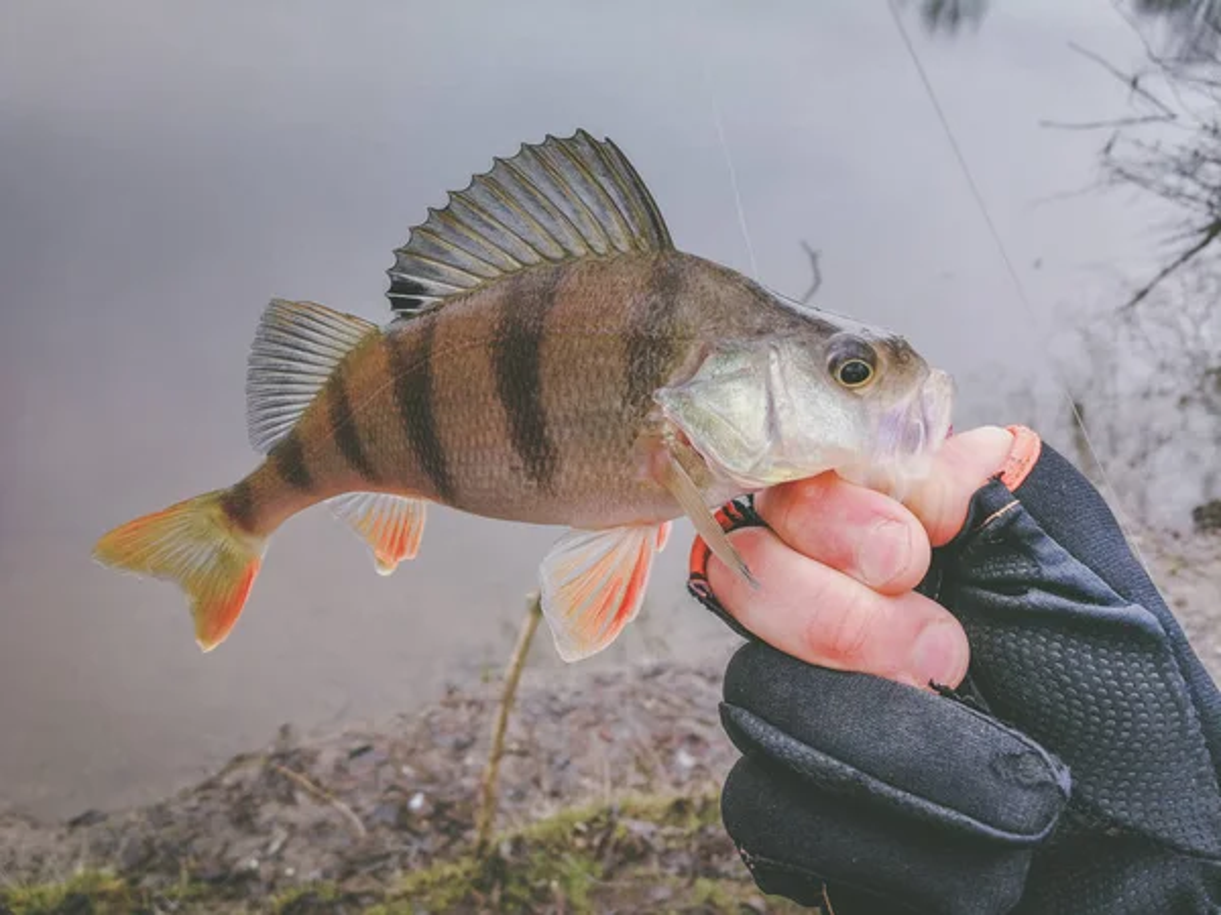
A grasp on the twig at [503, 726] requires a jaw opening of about 0.01 m.
